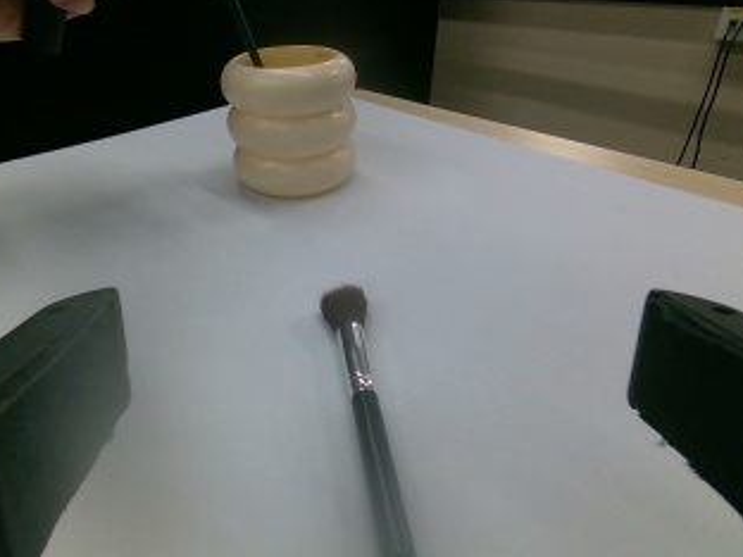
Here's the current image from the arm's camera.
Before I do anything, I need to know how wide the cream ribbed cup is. 9.9cm
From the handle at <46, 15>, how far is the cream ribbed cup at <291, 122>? 17.3cm
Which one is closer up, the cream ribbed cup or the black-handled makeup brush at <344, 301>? the black-handled makeup brush
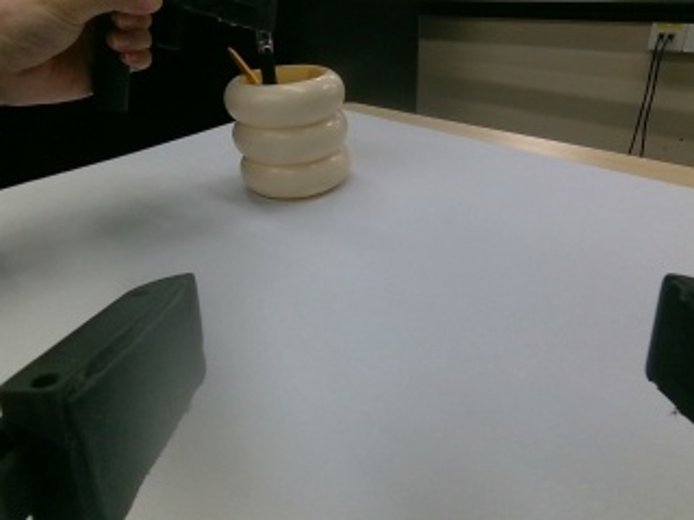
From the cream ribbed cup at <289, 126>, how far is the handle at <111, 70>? 13.2cm
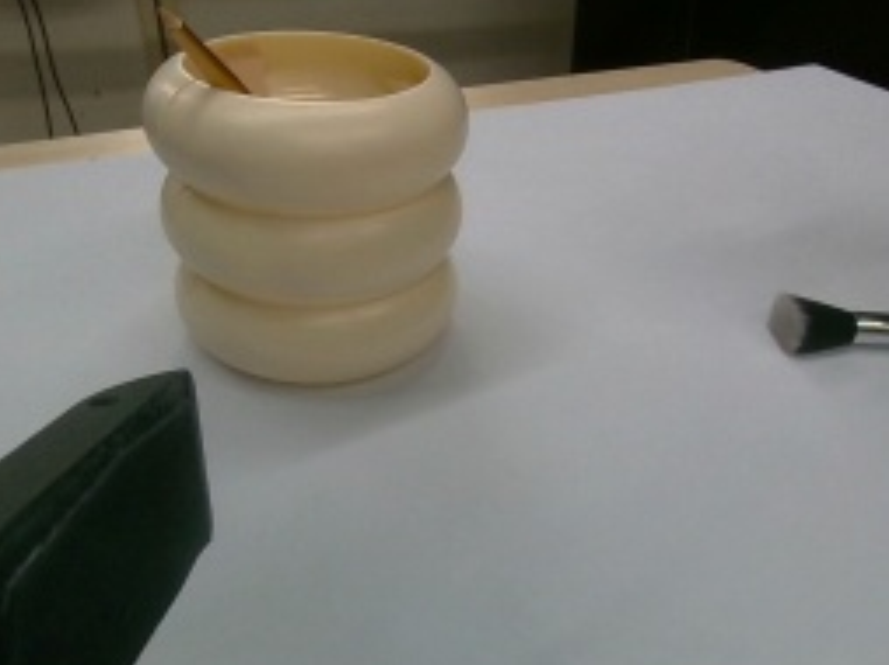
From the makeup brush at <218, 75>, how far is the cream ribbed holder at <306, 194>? 4.1cm
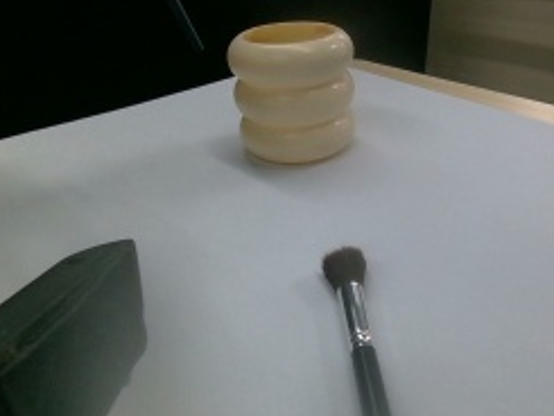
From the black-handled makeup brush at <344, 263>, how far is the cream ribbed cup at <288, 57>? 17.3cm
